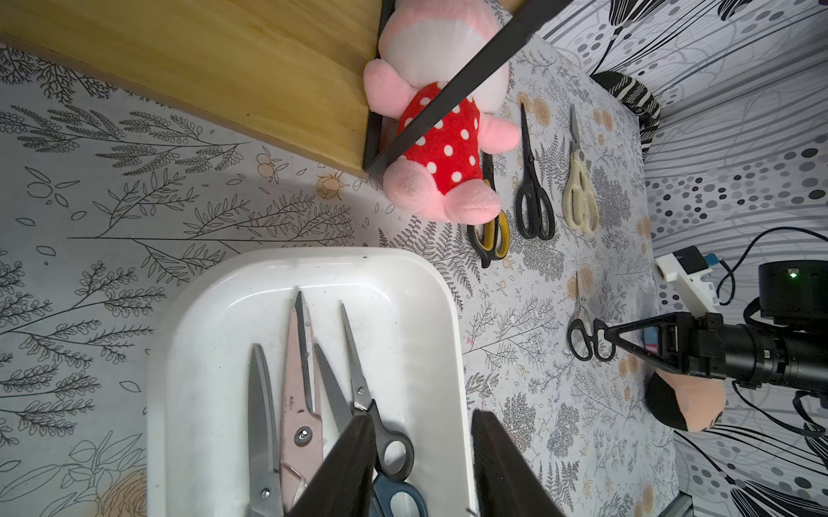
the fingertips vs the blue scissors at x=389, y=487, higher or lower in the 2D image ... higher
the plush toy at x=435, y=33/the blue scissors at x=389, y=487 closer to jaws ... the blue scissors
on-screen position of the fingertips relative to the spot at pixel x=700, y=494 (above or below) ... above
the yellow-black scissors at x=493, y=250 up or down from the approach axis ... down
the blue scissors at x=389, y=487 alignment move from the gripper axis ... left 2 cm, then down 15 cm
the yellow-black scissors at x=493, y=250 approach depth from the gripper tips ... 23 cm
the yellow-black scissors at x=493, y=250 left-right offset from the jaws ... right 8 cm
